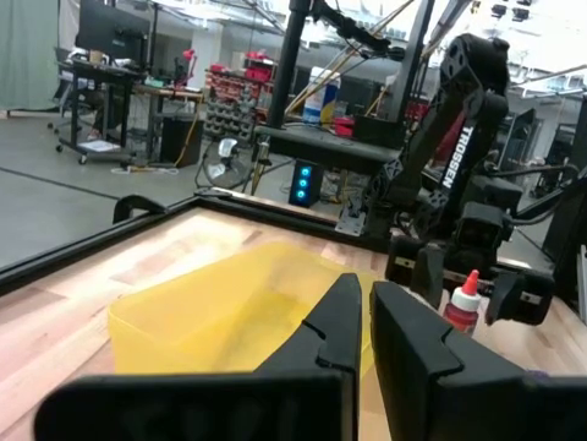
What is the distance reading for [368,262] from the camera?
0.82 m

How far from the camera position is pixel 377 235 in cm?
89.2

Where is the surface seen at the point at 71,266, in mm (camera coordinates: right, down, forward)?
(-309, 65, 586)

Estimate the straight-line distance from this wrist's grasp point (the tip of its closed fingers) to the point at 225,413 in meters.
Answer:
0.08

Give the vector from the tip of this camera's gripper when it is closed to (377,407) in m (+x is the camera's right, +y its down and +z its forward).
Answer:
(0.063, 0.167, 0.280)

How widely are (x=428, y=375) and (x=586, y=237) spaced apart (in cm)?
80.1

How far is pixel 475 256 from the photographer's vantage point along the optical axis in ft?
1.42

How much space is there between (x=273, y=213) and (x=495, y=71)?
58.8 centimetres

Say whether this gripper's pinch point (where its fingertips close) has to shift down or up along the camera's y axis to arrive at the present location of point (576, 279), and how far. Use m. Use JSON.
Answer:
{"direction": "down", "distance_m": 0.096}

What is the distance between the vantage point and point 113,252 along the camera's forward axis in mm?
642

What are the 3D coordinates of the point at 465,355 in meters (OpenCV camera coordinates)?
(0.028, 0.022, 0.062)

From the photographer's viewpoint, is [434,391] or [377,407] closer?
[434,391]

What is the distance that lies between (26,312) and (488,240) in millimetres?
529

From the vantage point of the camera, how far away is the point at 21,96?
4.71 metres

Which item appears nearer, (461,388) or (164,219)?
(461,388)

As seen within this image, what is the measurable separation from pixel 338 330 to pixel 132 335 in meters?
0.26

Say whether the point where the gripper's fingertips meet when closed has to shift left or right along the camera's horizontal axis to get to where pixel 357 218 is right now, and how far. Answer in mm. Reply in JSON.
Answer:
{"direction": "right", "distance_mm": 133}

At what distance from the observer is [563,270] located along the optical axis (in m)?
0.71

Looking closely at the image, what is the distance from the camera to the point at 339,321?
7.6 cm

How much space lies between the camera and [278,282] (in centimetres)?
51.4

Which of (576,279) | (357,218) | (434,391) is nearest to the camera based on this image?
(434,391)

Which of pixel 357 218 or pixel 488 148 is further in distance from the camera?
pixel 357 218

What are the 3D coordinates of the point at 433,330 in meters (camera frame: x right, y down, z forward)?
(0.026, 0.021, 0.072)

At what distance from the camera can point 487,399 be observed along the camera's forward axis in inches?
1.71

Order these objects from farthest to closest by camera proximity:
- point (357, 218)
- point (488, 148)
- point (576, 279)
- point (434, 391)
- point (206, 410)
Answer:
point (357, 218)
point (576, 279)
point (488, 148)
point (434, 391)
point (206, 410)

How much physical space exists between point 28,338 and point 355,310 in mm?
462

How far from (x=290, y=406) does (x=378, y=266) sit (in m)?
0.80
